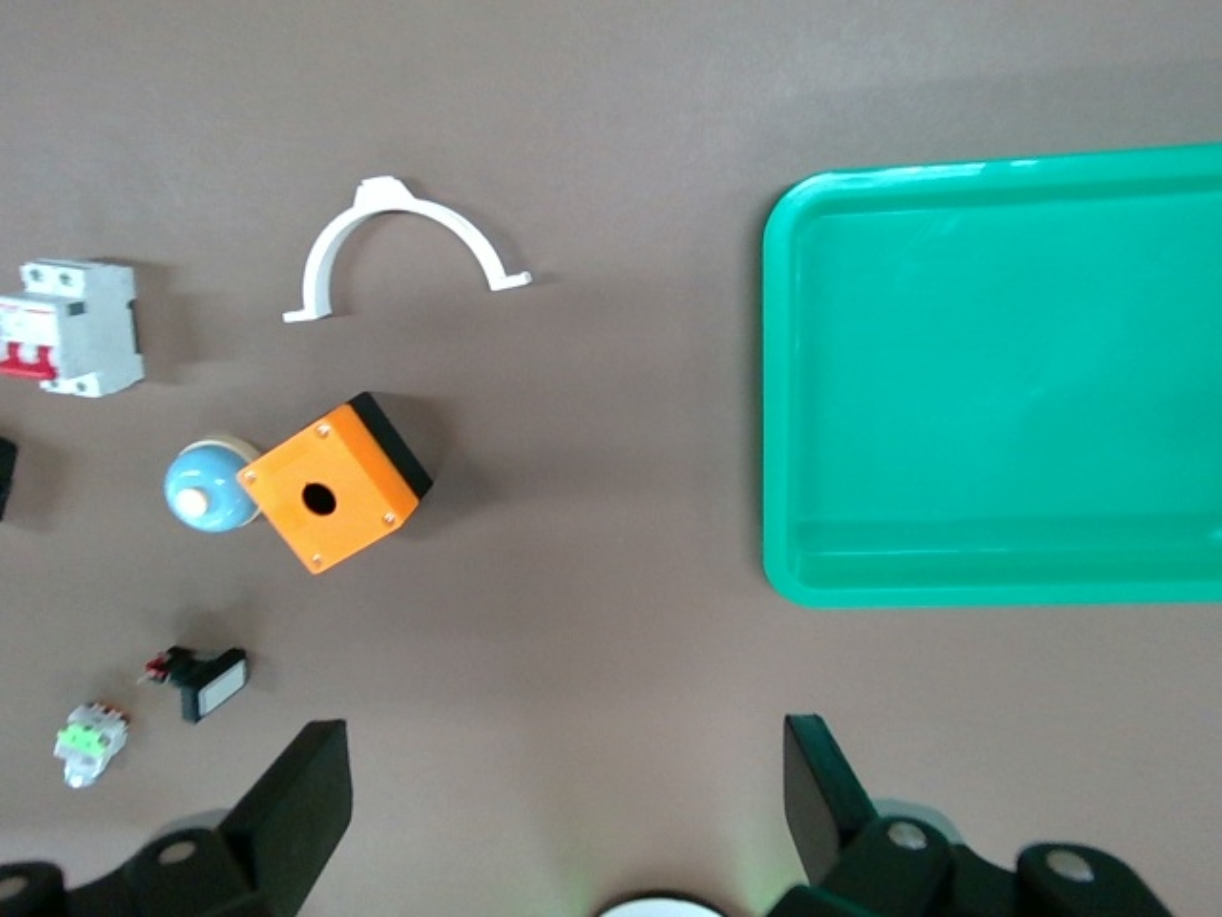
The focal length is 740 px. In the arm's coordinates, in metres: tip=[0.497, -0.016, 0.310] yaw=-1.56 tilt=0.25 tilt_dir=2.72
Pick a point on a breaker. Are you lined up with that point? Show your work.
Breaker: at (65, 329)
Where the gripper would land: (645, 387)
Error right in the picture ~ -0.329 m
Error up in the picture ~ 0.045 m
Picture right, in the arm's axes = (cos(yaw), sin(yaw)) = (cos(-1.56), sin(-1.56)) = (0.011, -1.000)
Picture up, in the arm's axes = (-sin(yaw), cos(yaw)) = (1.000, 0.011)
Move = error right * picture right + error up * picture up = -0.329 * (0.011, -1.000) + 0.045 * (1.000, 0.011) = (0.041, 0.329) m
New position = tip + move = (0.497, -0.016) + (0.041, 0.329) = (0.538, 0.313) m
Distance to move = sqrt(0.041**2 + 0.329**2) = 0.332 m
Lined up (within 0.02 m)? 0.332 >= 0.02, so no
